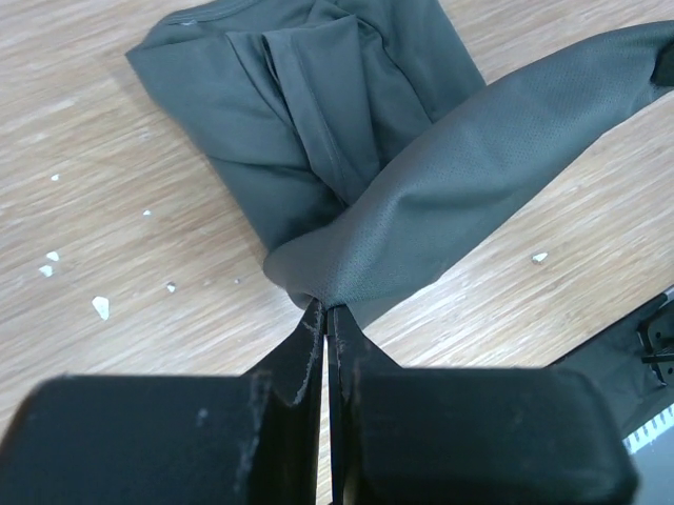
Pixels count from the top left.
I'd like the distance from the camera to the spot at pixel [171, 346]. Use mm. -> Close to 293 millimetres.
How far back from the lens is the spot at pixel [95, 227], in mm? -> Roughly 274 millimetres from the viewpoint.
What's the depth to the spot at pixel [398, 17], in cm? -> It's about 29.6 centimetres away.
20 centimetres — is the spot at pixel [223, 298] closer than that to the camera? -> No
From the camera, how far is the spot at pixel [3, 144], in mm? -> 258 millimetres or so.
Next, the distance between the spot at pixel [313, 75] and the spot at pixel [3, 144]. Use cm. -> They're about 20.2 centimetres apart.
